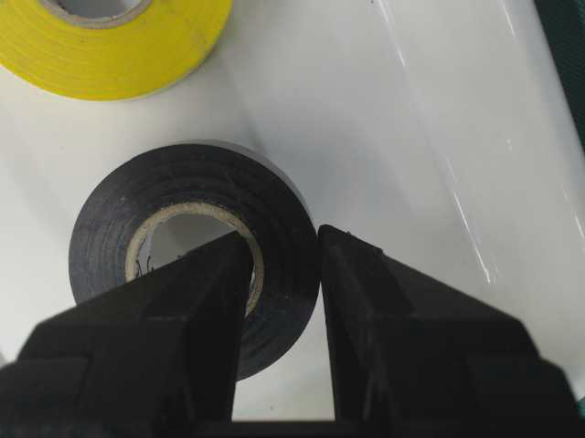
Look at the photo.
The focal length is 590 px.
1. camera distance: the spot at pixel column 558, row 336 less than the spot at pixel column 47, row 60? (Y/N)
N
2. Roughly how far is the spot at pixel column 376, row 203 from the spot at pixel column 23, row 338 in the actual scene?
approx. 4.8 inches
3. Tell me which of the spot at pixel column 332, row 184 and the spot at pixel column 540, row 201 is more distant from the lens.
the spot at pixel column 332, row 184
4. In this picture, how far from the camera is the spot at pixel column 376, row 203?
approx. 7.6 inches
